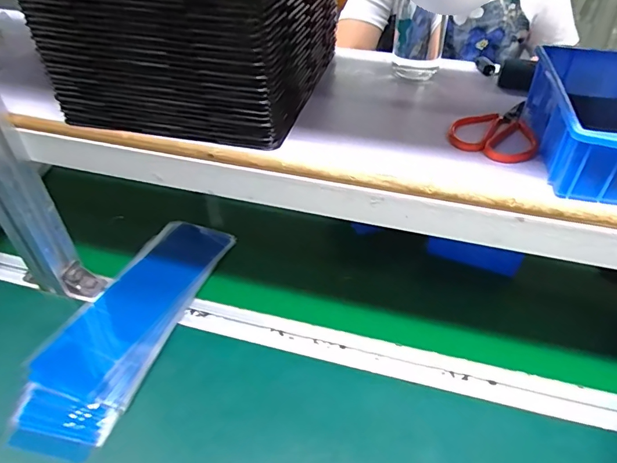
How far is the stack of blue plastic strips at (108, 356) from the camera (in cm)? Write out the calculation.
Edge pixels: (182, 221), (30, 451)
Real size ≈ 33.0 cm
Size in pixels = √((182 - 30)² + (451 - 221)²) = 276 px
Focal length ≈ 440 px
Depth = focal length · real size / size in pixels = 440 · 33.0 / 276 = 52.6 cm
